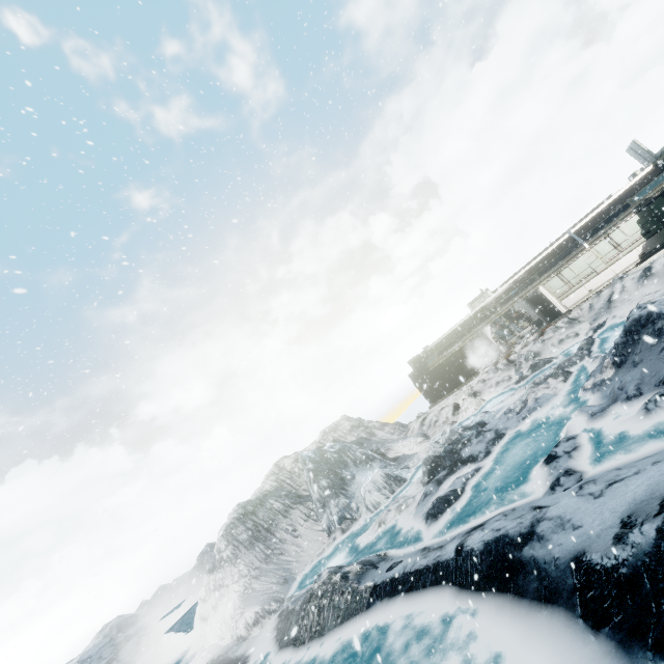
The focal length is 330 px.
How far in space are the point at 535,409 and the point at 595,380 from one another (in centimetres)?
296

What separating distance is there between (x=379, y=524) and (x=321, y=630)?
232 inches

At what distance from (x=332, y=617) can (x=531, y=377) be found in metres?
17.5

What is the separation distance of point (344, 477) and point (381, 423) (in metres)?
8.39

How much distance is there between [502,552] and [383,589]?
476 centimetres

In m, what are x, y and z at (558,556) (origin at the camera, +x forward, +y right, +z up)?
(6.79, 4.64, -4.60)

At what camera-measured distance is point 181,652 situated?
21953 mm

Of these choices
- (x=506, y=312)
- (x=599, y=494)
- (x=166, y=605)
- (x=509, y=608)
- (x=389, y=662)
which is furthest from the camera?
(x=166, y=605)

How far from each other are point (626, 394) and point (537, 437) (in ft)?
12.4

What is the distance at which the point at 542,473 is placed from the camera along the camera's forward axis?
10.5m

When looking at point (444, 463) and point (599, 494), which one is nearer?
point (599, 494)

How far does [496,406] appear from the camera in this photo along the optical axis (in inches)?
819

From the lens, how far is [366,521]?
62.4 feet

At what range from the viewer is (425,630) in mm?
8344

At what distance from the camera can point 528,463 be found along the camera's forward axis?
12.2 metres

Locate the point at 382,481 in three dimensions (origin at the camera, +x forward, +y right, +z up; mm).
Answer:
(20406, 3093, -9215)

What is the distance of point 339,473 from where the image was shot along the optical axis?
976 inches

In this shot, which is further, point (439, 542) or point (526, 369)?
point (526, 369)

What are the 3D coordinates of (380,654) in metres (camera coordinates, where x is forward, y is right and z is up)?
(8.80, 1.28, -8.54)

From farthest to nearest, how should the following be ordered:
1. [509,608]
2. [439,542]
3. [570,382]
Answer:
[570,382]
[439,542]
[509,608]

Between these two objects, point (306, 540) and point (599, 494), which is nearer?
point (599, 494)

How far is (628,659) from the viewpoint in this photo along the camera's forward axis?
4664mm

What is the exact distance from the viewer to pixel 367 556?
1456 centimetres
